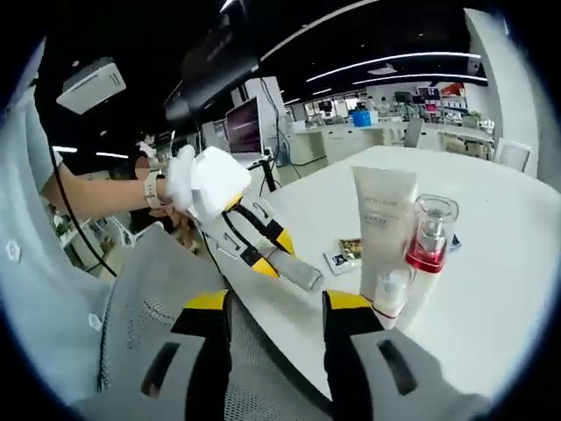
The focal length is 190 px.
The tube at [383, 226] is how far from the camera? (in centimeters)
I'd estimate 14.1cm.
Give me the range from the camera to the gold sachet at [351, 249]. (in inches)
It's 12.4in away.
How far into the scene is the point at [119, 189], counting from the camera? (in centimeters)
20.5cm or so.
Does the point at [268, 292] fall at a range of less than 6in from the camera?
No.
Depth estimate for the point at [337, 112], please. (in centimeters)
469.7cm, roughly.
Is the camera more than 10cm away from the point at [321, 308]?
Yes.
